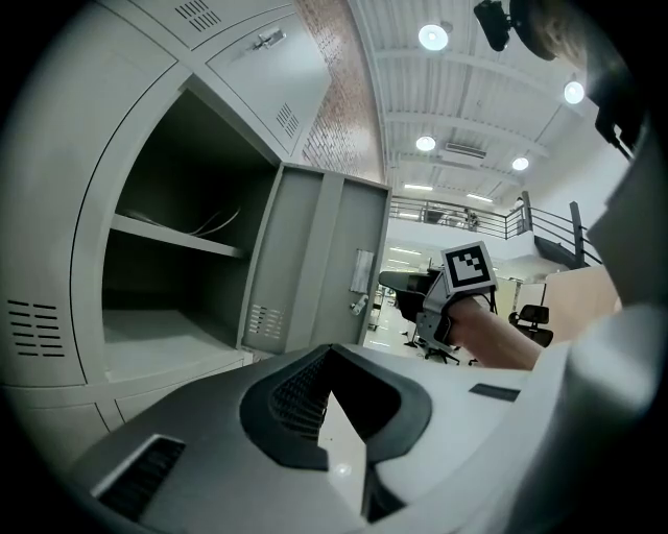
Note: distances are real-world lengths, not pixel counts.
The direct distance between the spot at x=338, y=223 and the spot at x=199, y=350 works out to 36.3 centimeters.
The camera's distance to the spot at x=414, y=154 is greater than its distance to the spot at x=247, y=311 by 458.2 centimeters.
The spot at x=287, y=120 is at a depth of 27.8 centimeters.
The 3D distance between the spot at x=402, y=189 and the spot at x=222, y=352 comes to 810.9 centimeters.
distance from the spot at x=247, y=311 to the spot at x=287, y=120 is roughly 43.4 centimeters
